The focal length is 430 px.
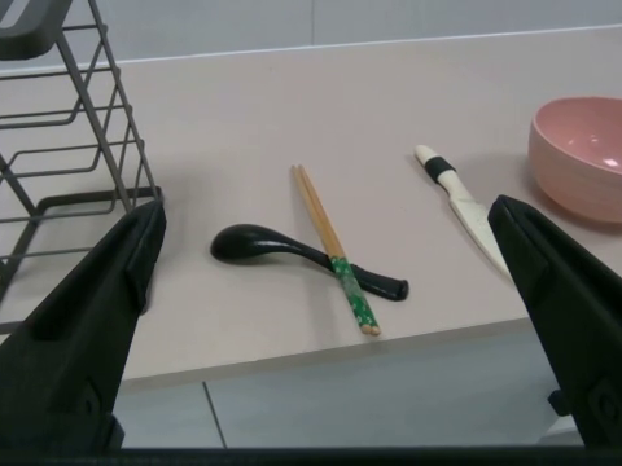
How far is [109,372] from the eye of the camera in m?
0.089

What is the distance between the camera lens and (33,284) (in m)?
0.341

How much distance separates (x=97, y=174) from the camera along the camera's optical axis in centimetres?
45.5

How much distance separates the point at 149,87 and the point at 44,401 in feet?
2.158

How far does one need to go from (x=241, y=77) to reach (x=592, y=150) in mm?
483

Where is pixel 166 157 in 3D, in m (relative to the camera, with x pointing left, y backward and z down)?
(0.167, -0.485, -0.087)

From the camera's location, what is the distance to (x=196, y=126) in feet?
1.780

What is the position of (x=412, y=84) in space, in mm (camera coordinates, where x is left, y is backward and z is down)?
(-149, -637, -219)

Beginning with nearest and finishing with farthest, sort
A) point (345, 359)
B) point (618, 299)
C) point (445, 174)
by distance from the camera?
point (618, 299) < point (345, 359) < point (445, 174)

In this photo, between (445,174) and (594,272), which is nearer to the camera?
(594,272)

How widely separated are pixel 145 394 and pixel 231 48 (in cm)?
61.7

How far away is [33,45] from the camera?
0.652 feet

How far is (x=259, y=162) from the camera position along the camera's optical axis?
1.561 ft

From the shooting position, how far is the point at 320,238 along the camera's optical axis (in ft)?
1.179

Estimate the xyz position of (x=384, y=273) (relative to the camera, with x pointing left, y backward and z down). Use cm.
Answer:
(-5.9, -34.9, 3.3)

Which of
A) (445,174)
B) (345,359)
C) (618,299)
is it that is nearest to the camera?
(618,299)

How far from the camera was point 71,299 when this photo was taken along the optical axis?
0.087 meters

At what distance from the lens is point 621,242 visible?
376mm

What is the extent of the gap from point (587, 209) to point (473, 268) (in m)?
0.114

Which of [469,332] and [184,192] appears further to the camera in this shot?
[184,192]

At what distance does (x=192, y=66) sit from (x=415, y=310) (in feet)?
1.888

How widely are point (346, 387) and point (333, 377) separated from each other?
25 mm

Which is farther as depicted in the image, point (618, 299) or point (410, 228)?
point (410, 228)
